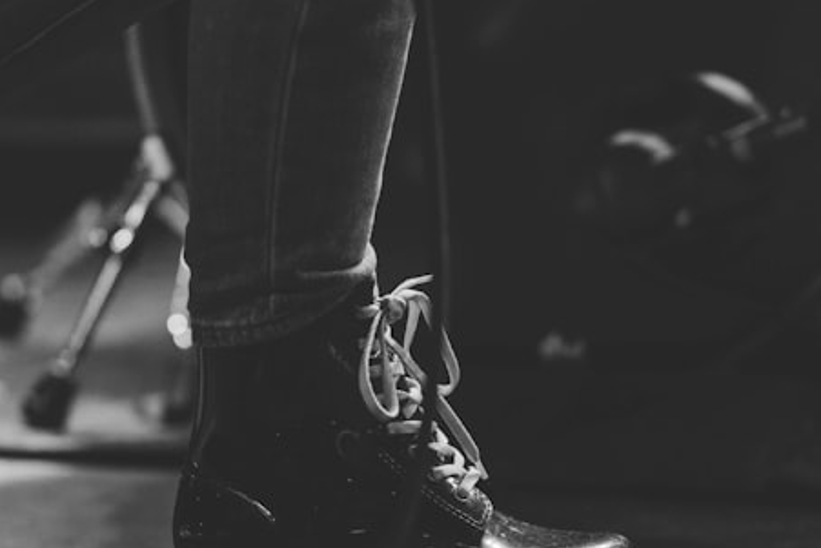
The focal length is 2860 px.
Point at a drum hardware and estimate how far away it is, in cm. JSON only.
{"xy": [115, 252], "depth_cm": 279.3}
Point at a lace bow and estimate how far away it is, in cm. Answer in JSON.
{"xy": [408, 383], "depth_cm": 176.5}
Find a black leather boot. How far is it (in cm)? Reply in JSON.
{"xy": [343, 496], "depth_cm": 173.2}
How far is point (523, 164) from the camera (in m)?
2.544
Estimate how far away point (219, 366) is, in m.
1.726
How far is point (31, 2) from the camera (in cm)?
174.9
